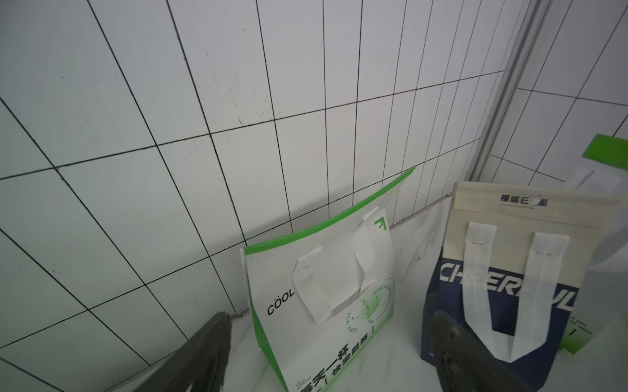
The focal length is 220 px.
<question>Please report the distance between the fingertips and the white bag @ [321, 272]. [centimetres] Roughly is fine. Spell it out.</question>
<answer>fourteen centimetres</answer>
